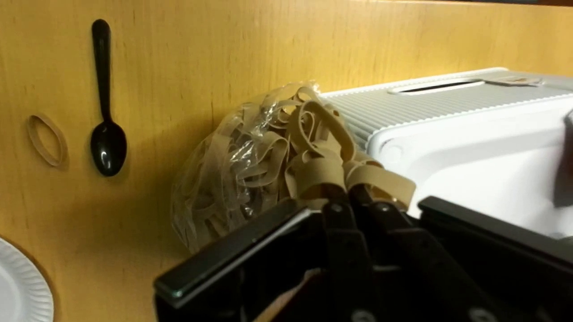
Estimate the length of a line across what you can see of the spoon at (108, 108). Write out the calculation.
Real size ≈ 15.1 cm
Opposite edges: (108, 25), (108, 176)
Size in pixels = 176 - 25 = 151 px
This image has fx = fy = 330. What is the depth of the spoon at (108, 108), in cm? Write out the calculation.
Distance from the camera = focal length * real size / size in pixels = 330 * 15.1 / 151 = 33.0 cm
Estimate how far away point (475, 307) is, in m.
0.071
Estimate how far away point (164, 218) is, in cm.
38.7
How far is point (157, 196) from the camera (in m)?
0.377
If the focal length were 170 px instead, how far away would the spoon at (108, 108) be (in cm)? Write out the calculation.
Distance from the camera = focal length * real size / size in pixels = 170 * 15.1 / 151 = 17.0 cm
